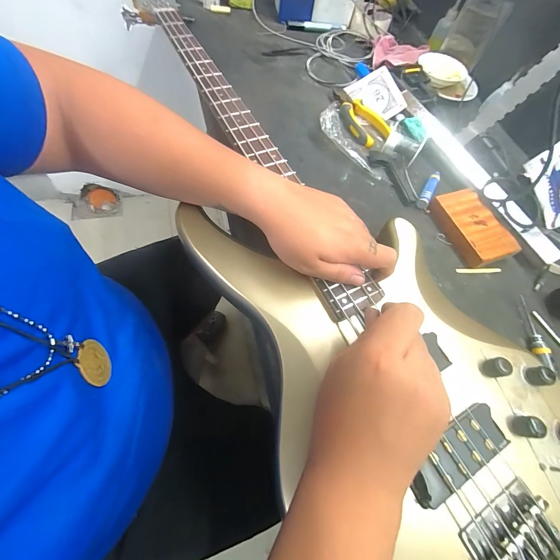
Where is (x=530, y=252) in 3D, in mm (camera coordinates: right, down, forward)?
(369, -41, 405)

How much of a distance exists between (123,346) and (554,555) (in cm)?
43.0

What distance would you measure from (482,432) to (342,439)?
156 millimetres

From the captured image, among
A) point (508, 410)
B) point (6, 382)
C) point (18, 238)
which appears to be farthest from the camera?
point (508, 410)

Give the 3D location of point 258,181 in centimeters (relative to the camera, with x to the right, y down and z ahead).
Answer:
(-2.1, -9.7, 27.0)

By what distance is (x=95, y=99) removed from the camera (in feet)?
0.86

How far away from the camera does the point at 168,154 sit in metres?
0.27

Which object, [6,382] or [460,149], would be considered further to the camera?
[460,149]

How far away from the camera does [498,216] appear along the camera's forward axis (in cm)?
42.0

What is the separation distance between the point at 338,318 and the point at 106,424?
232 millimetres

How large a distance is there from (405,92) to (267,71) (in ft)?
0.89

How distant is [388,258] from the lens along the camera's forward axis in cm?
27.5

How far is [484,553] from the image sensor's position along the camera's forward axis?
21.9 centimetres

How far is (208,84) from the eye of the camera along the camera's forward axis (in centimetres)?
43.2

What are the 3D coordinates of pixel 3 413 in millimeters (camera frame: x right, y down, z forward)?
(-159, 77, 158)

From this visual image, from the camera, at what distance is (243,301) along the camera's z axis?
0.30 m

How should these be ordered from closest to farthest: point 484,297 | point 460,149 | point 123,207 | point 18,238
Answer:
1. point 18,238
2. point 484,297
3. point 460,149
4. point 123,207

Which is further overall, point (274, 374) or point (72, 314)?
point (274, 374)

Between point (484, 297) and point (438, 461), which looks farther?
point (484, 297)

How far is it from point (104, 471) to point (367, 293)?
282mm

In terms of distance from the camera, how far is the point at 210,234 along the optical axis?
323 millimetres

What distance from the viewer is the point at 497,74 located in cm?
57.6

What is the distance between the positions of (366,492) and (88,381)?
234 millimetres
